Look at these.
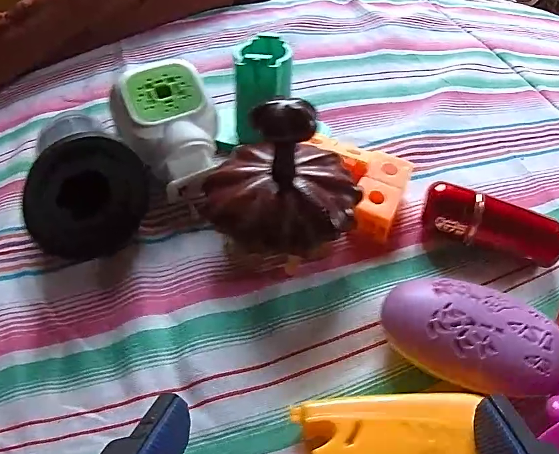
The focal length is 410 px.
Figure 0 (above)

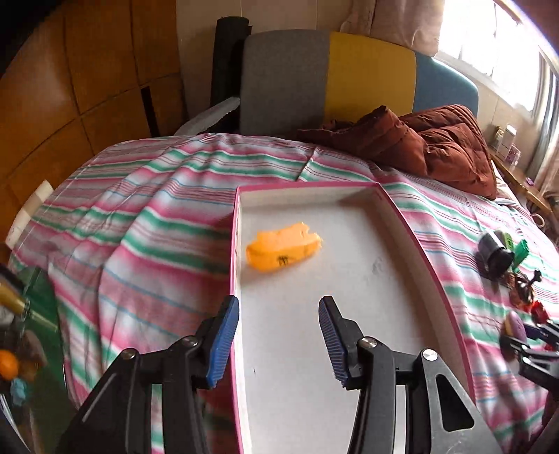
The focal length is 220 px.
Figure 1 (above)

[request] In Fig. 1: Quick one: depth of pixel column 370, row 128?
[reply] 0.313 m
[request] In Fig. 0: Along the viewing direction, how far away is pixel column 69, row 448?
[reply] 0.119 m
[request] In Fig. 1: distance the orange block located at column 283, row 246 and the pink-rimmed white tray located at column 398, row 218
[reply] 0.144 m
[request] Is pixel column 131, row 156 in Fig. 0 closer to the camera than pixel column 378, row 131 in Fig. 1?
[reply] Yes
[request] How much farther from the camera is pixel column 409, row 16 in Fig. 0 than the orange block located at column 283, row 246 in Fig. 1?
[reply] 0.165 m
